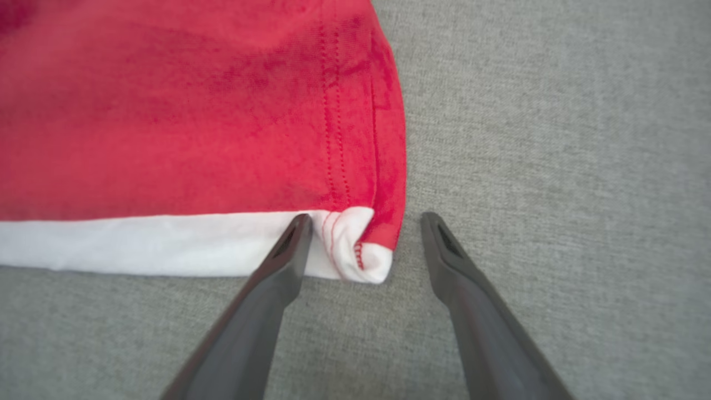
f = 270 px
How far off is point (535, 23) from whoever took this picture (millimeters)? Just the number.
122

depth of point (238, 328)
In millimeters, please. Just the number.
62

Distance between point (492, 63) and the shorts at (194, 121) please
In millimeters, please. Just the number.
123

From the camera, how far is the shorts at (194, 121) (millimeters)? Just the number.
101

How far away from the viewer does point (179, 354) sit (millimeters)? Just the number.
93

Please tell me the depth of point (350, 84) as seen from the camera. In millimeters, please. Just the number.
103

